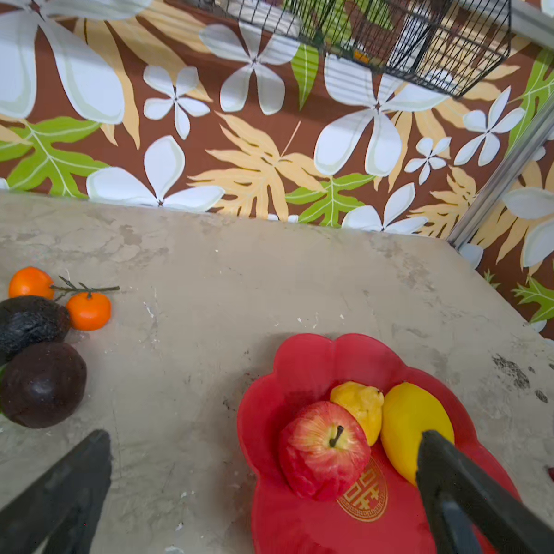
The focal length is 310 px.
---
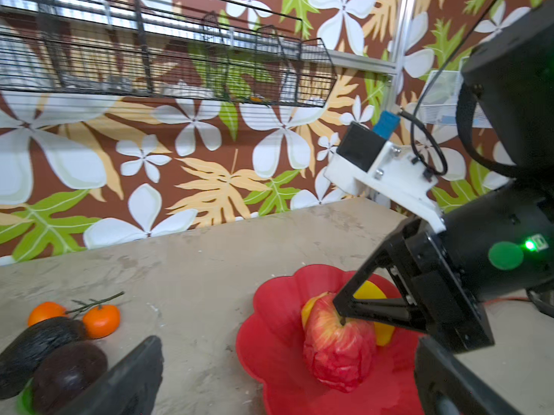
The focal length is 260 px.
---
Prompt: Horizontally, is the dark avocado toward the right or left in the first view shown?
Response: left

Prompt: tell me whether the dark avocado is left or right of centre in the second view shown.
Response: left

